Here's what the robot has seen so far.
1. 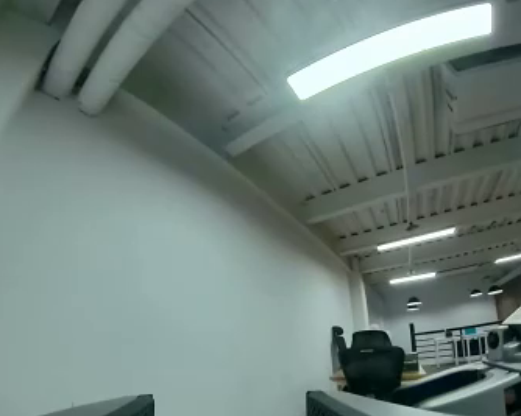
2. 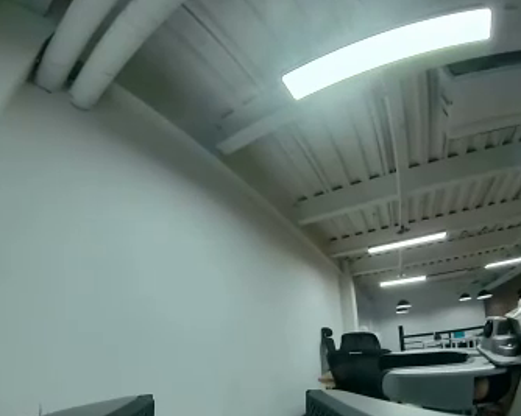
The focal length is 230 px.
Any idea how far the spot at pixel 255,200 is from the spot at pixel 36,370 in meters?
About 2.19 m

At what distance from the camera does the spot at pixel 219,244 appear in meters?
About 1.78 m

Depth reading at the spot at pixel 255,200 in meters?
About 2.43 m

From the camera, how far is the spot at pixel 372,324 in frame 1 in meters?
About 4.06 m

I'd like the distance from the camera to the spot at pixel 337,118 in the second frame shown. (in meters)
About 2.09 m

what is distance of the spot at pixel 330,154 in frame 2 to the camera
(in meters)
About 2.46 m

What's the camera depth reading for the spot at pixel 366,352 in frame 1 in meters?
About 1.38 m

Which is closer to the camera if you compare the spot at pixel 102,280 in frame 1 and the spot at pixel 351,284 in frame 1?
The spot at pixel 102,280 in frame 1

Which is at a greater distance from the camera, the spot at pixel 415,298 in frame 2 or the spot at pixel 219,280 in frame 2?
The spot at pixel 415,298 in frame 2

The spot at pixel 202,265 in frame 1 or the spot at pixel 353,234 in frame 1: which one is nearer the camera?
The spot at pixel 202,265 in frame 1

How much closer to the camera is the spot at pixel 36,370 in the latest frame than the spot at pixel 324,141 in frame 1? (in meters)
1.79 m

